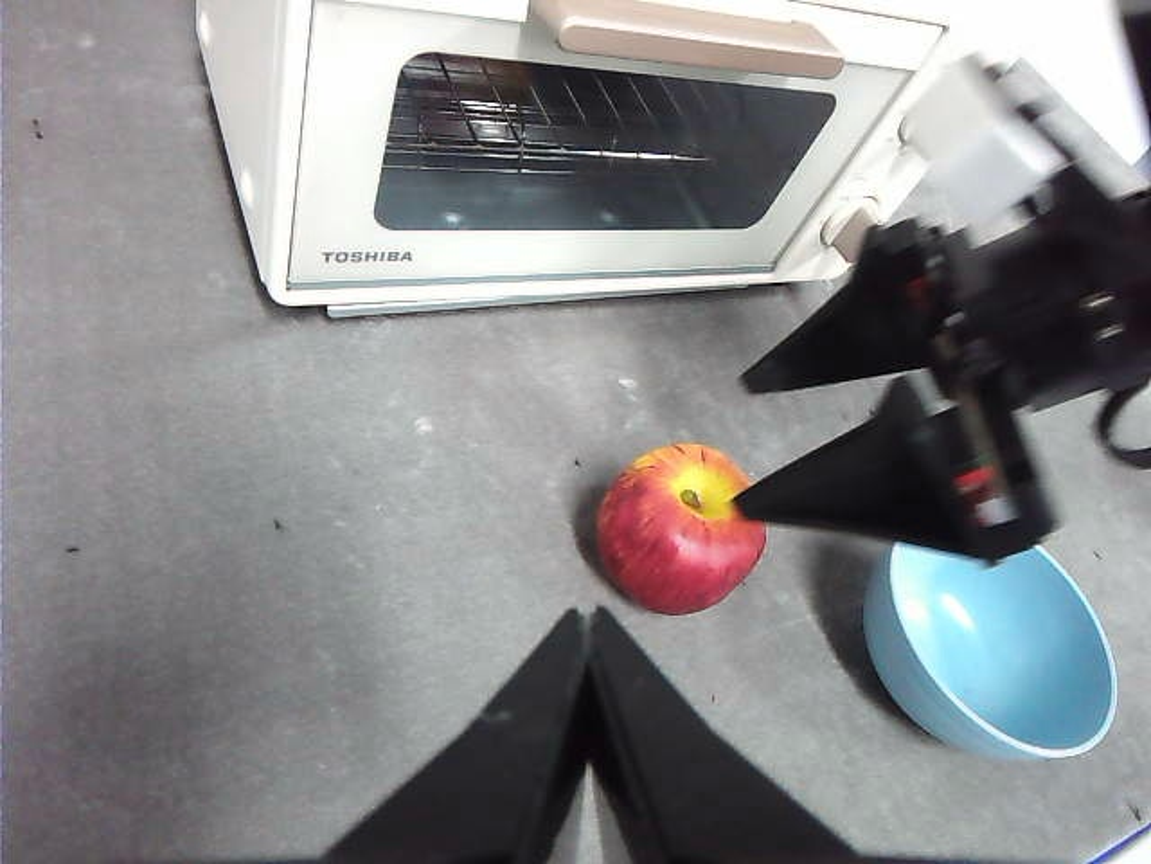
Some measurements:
Does the apple located at (680, 530) measure less than 4 cm from side to side? Answer in JSON.

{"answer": false}

Which is nearest the camera out of the bowl located at (986, 648) and the apple located at (680, 530)? Answer in JSON.

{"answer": "apple"}

